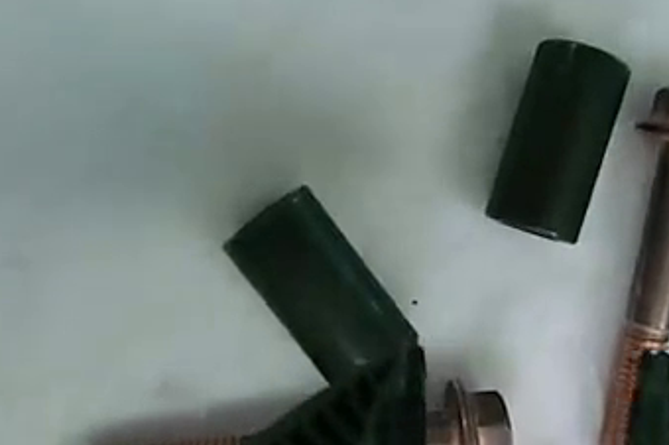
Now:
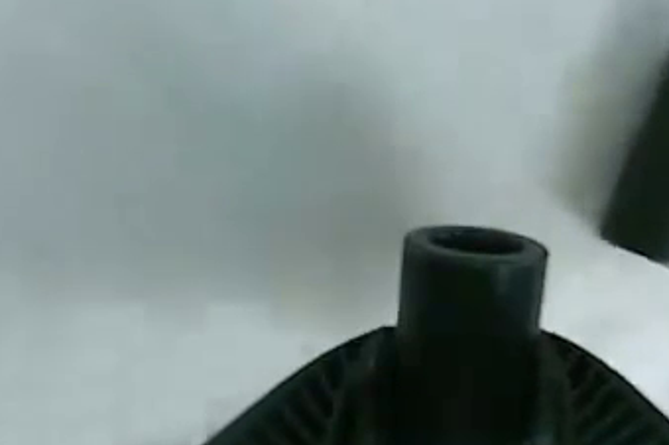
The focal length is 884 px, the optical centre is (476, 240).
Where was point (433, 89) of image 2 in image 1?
[335, 96]
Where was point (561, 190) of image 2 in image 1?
[452, 177]
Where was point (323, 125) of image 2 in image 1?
[241, 129]
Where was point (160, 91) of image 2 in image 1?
[96, 104]
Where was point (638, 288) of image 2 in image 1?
[523, 262]
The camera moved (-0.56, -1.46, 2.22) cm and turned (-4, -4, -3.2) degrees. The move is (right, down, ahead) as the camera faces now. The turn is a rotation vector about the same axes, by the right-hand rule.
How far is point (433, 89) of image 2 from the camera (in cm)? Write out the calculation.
In image 1: (335, 96)
Lens distortion: small
Corrected for the turn = (335, 96) rotated by (4, 4, 3.2) degrees = (406, 27)
Parallax in y = 27 − 89 = -62 px
Pixels from centre = 27 − 240 = -213 px
Depth = (focal length × move down − pixels from centre × move ahead) ÷ parallax = (884 × (-1.46) − (-213) × 2.22) ÷ (-62) = (-1290.64 − (-472.86)) ÷ (-62) = -817.78 ÷ (-62) = 13.2 cm
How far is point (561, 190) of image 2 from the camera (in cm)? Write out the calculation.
In image 1: (452, 177)
Lens distortion: small
Corrected for the turn = (452, 177) rotated by (4, 4, 3.2) degrees = (519, 115)
Parallax in y = 115 − 190 = -75 px
Pixels from centre = 115 − 240 = -125 px
Depth = (focal length × move down − pixels from centre × move ahead) ÷ parallax = (884 × (-1.46) − (-125) × 2.22) ÷ (-75) = (-1290.64 − (-277.5)) ÷ (-75) = -1013.14 ÷ (-75) = 13.5 cm
